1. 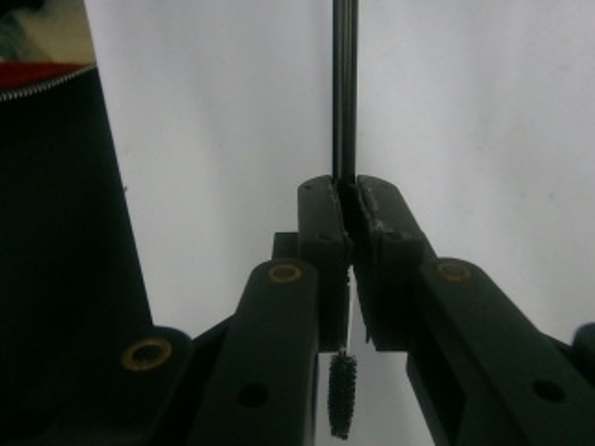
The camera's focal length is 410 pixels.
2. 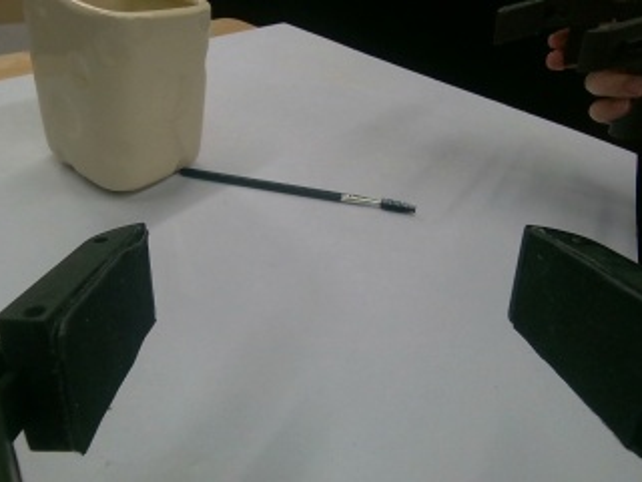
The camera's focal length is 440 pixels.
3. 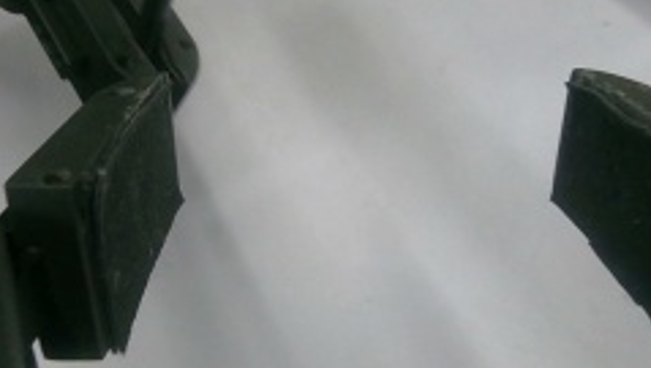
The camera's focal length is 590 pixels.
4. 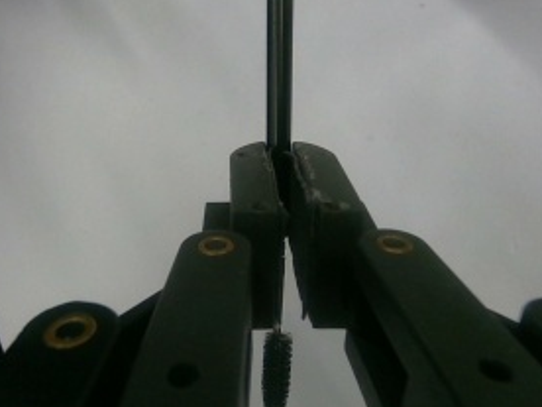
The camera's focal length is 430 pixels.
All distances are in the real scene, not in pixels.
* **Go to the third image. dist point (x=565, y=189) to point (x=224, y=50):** 19.4 centimetres
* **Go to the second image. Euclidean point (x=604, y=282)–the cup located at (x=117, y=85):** 22.4 centimetres
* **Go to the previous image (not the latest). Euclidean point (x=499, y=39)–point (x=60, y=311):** 20.0 centimetres
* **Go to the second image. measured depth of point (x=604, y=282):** 8.2 centimetres
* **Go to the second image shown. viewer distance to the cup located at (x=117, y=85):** 21.7 centimetres
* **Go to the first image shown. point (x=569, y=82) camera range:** 14.7 centimetres
